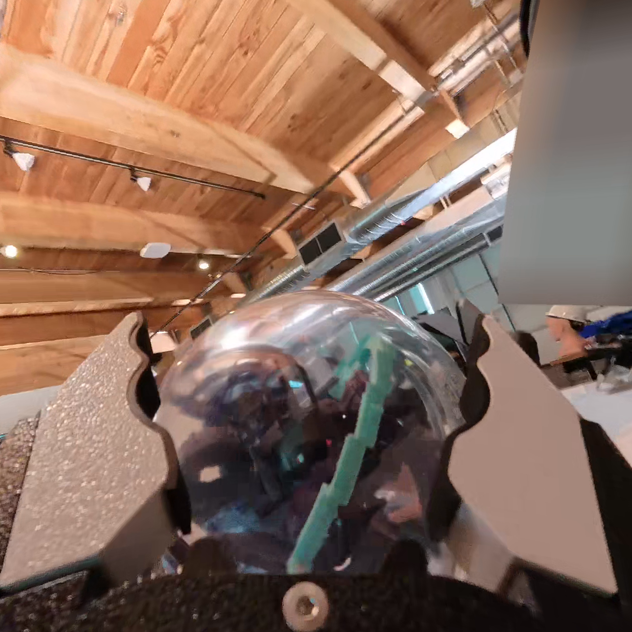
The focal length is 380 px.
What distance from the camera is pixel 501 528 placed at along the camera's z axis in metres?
0.061

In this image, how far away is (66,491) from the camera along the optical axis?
6.5 cm

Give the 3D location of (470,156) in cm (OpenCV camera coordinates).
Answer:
(139.9, -141.8, 362.4)

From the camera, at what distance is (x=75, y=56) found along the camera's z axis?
7.710 ft

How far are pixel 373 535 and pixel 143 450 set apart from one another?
98 mm

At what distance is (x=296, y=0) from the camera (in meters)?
2.157

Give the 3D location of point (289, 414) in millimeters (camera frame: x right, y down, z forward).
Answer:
(-10, 39, 146)

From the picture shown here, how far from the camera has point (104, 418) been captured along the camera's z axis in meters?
0.082

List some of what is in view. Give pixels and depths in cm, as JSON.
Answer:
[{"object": "maze ball", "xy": [311, 413], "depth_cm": 14.7}, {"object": "green track", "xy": [346, 447], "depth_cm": 13.7}]

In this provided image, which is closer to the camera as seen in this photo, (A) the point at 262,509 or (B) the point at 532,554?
(B) the point at 532,554

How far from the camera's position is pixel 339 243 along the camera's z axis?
4.373 meters

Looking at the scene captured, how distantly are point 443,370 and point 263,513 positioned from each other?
3.67 inches

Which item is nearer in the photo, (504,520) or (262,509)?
(504,520)

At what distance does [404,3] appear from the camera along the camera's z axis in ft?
9.510

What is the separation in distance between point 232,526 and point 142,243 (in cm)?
402.8

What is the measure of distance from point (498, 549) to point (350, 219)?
177.01 inches

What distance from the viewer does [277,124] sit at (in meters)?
3.516
